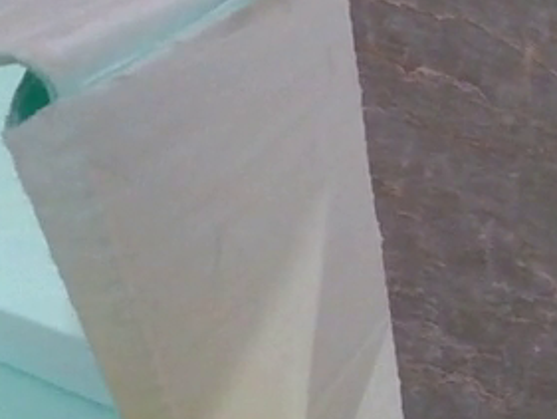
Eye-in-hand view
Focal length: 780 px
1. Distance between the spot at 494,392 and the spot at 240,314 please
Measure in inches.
approx. 10.9 in
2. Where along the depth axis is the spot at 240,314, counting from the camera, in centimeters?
approx. 8.4 cm
